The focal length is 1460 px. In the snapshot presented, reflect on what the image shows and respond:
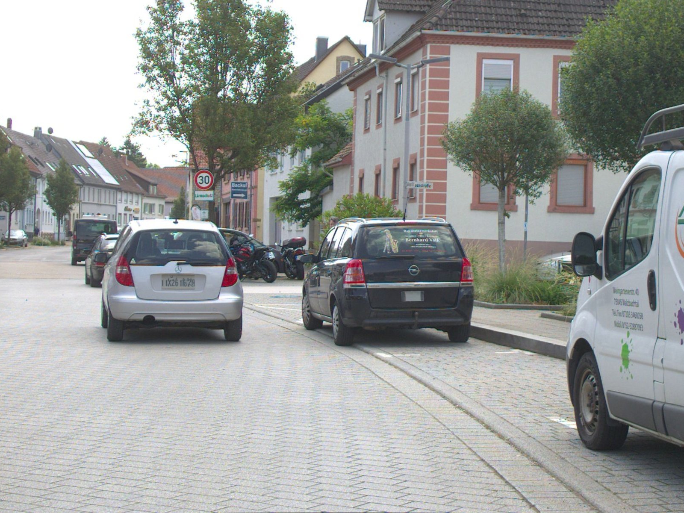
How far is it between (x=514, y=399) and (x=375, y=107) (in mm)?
40495

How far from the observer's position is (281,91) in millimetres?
44363

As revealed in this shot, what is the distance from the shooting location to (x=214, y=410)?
1208cm

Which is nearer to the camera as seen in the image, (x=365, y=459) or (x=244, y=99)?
(x=365, y=459)

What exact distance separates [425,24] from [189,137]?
960cm

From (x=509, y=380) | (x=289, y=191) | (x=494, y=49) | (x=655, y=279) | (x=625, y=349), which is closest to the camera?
(x=655, y=279)

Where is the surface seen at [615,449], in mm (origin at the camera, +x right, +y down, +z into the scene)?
(1769, 1242, 9492)

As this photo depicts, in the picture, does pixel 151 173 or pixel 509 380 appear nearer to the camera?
pixel 509 380

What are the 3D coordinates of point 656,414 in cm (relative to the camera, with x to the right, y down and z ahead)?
(184, 92, 857)

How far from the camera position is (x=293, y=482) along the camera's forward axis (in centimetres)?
875

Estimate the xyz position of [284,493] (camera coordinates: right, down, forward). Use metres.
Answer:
(-0.33, 1.34, 8.34)

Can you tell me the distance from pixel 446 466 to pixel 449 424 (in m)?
1.79

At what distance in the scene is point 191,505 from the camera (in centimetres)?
808

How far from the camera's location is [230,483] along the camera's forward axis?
28.5 ft

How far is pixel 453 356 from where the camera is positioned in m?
16.8

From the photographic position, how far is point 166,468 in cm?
918

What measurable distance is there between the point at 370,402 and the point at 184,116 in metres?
32.2

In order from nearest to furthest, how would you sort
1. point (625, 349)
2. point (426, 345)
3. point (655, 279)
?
point (655, 279), point (625, 349), point (426, 345)

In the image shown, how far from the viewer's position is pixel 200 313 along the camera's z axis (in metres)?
18.3

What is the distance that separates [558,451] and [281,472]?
1.92m

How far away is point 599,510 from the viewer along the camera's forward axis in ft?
25.9

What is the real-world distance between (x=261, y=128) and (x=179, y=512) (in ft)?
114

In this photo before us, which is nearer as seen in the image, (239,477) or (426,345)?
(239,477)
